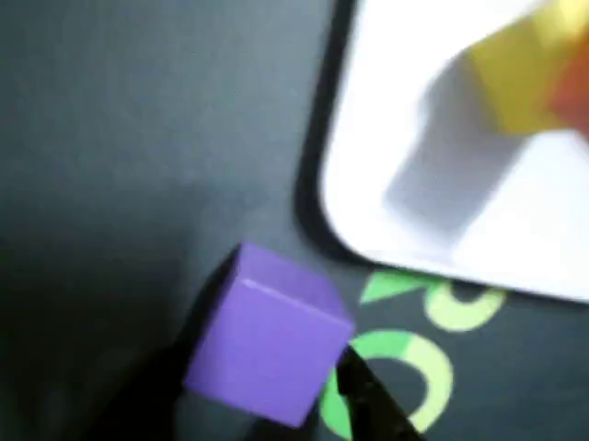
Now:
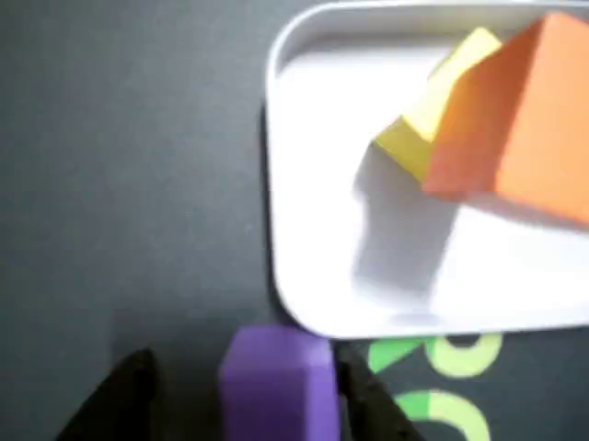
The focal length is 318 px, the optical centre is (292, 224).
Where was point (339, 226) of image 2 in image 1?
[392, 135]
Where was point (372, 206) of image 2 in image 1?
[434, 125]
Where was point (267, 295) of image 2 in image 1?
[285, 186]
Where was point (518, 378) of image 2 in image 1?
[496, 347]
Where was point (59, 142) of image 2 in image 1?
out of view
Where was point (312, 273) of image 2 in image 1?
[346, 176]
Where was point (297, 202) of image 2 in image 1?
[359, 89]
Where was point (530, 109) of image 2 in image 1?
out of view
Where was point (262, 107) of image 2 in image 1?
out of view
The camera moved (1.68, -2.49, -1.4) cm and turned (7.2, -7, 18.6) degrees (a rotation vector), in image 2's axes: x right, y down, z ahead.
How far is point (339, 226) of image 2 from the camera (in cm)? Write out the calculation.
Same point in image 1: (392, 135)
Lens distortion: small
With the camera's turn undone = (392, 135) rotated by (-7.2, 7, -18.6) degrees = (404, 140)
Shift in y = 140 - 226 = -86 px
Pixels from centre = 140 - 224 = -84 px
Depth = (focal length * move down - pixels from centre * move ahead) / shift = (318 * (-2.49) - (-84) * (-1.4)) / (-86) = (-791.82 - 117.6) / (-86) = -909.42 / (-86) = 10.6 cm
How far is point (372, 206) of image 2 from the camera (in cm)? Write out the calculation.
Same point in image 1: (434, 125)
Lens distortion: small
With the camera's turn undone = (434, 125) rotated by (-7.2, 7, -18.6) degrees = (442, 116)
Shift in y = 116 - 206 = -90 px
Pixels from centre = 116 - 224 = -108 px
Depth = (focal length * move down - pixels from centre * move ahead) / shift = (318 * (-2.49) - (-108) * (-1.4)) / (-90) = (-791.82 - 151.2) / (-90) = -943.02 / (-90) = 10.5 cm
